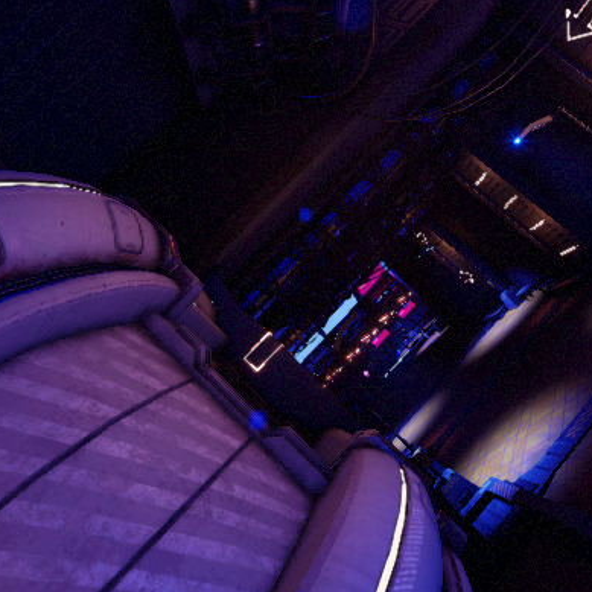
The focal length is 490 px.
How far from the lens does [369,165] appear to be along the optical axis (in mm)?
16615

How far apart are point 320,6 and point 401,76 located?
361cm

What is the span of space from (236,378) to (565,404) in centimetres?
960

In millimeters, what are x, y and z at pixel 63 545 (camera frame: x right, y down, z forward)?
(-1736, 1856, 3553)

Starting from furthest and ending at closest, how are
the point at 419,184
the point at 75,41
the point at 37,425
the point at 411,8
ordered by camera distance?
the point at 419,184 > the point at 411,8 > the point at 75,41 > the point at 37,425

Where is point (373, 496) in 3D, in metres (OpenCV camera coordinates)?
(0.71, 1.85, 4.47)

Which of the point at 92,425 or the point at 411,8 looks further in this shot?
the point at 411,8

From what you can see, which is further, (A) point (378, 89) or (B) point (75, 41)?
(A) point (378, 89)

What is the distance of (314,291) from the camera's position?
16.6 metres

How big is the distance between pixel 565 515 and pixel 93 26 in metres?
11.9

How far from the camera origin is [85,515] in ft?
12.2

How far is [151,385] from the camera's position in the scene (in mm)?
5087

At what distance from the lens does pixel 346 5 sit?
1064 cm

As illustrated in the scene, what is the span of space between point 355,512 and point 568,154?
19.5 meters

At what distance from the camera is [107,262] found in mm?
5350

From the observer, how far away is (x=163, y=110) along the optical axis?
11.8 meters

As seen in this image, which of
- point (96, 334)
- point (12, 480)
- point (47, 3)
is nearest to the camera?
point (12, 480)

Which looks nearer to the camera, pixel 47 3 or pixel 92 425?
pixel 92 425

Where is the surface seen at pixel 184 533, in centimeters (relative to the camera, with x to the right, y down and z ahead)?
(-93, 198, 401)

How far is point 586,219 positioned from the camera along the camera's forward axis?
2119 centimetres

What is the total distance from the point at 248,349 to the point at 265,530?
6975 millimetres

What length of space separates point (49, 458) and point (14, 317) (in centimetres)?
118

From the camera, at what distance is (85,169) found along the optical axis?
36.5ft
